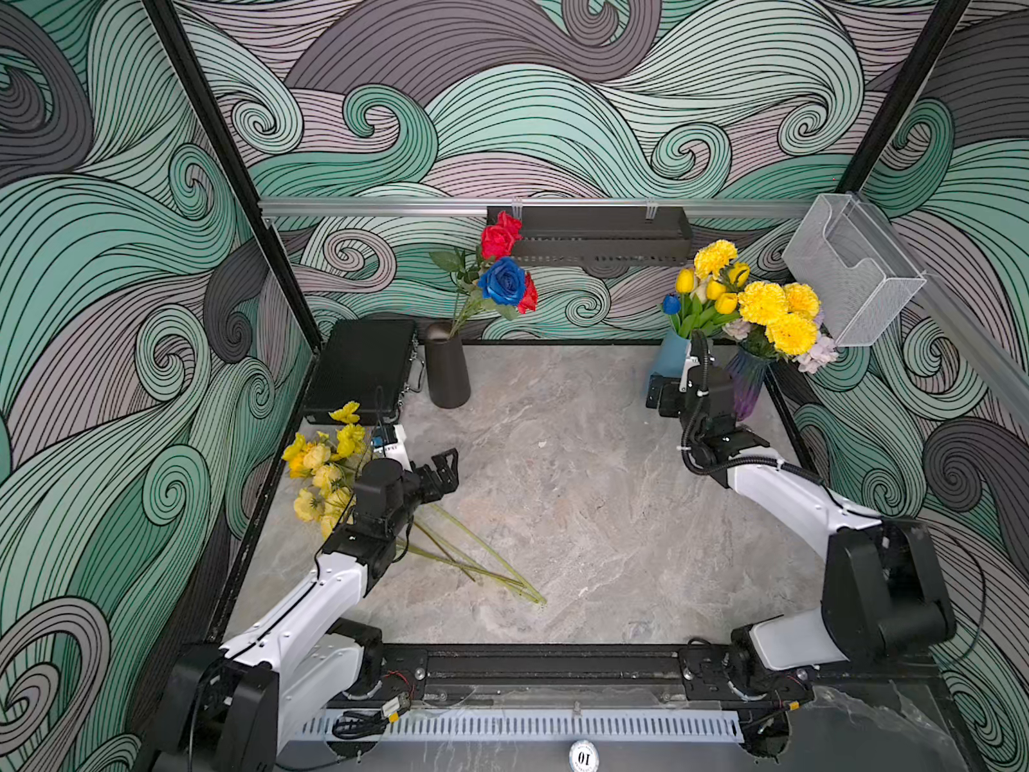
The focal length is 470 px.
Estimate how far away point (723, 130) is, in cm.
87.2
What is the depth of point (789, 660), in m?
0.583
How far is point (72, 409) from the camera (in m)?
0.592
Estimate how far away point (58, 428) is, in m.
0.573
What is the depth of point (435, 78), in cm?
81.0
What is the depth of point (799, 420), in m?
1.125
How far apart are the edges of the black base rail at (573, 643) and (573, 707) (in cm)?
8.9
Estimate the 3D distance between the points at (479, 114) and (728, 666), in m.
1.027
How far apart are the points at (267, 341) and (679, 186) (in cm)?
95.5
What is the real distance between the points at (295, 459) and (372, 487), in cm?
39.5
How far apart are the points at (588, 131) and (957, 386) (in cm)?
74.0
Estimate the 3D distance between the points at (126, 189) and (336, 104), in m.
0.361
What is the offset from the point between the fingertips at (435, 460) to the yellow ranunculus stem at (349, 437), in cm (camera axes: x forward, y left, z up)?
10.4, 19.7, 2.9
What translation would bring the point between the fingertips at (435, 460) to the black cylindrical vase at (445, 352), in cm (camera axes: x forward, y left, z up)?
12.4, 0.1, 20.8
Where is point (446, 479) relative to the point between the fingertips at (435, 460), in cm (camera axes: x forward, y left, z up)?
-9.2, -3.3, -1.6
